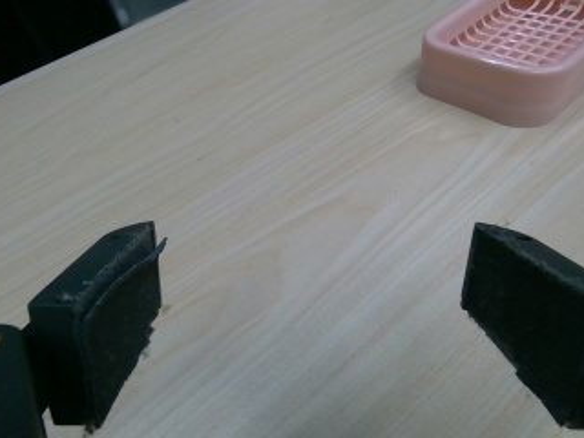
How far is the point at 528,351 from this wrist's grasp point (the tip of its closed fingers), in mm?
57

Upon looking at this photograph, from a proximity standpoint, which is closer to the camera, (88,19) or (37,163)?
(37,163)

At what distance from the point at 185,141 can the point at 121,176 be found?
0.157 feet

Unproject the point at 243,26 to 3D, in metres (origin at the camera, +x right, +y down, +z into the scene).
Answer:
(-0.045, -0.180, 0.367)

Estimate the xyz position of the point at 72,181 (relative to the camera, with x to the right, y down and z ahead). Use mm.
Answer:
(-148, -25, 259)

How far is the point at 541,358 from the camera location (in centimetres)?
7.8

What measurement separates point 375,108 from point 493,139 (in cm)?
7.3

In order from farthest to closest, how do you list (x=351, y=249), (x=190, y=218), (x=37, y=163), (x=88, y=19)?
(x=88, y=19) > (x=37, y=163) > (x=190, y=218) > (x=351, y=249)

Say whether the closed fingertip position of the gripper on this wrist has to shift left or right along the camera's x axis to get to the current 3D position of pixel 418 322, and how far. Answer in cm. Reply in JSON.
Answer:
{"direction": "right", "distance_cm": 4.7}

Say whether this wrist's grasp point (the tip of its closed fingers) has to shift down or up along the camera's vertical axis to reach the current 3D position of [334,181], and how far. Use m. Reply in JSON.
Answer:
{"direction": "up", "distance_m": 0.029}

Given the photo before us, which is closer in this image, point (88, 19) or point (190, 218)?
point (190, 218)

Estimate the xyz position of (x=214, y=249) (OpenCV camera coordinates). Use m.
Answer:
(-0.041, 0.016, 0.205)

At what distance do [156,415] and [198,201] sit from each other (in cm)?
11.5

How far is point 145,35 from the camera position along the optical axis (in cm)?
39.1

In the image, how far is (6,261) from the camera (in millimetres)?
222

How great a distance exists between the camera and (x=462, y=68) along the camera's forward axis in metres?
0.231

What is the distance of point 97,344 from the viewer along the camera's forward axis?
6.5cm

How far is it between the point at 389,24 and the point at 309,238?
0.733 feet

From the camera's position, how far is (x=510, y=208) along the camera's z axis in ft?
0.638

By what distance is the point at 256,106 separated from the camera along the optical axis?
28.1 cm

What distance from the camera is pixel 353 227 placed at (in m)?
0.201

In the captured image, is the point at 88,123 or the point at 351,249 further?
the point at 88,123

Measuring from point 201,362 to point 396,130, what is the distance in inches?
6.75

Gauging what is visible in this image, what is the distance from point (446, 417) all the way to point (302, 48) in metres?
0.282

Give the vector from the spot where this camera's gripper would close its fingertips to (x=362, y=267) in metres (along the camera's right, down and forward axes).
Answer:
(0.027, 0.015, 0.072)

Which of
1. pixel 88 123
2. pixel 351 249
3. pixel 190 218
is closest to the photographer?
pixel 351 249

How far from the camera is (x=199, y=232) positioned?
0.214 meters
